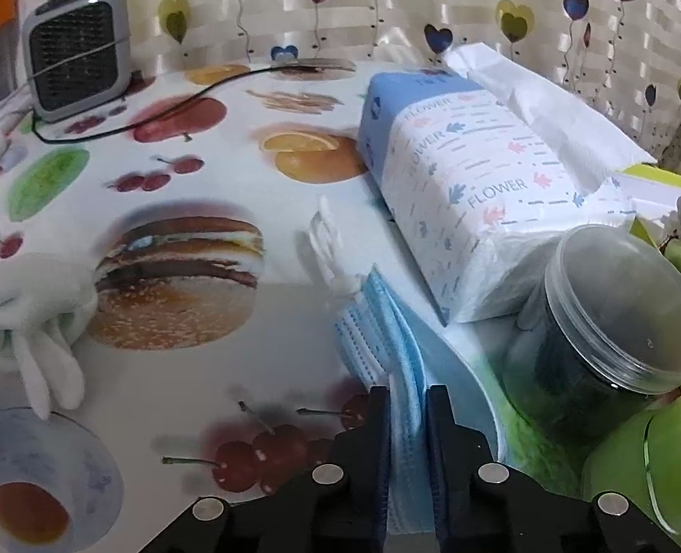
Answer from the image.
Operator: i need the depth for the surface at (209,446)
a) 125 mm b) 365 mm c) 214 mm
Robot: a
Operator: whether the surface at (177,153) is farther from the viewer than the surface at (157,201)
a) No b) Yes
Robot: b
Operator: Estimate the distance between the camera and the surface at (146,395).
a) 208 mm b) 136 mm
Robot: b
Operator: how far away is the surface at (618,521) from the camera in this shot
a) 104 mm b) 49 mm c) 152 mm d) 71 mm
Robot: b
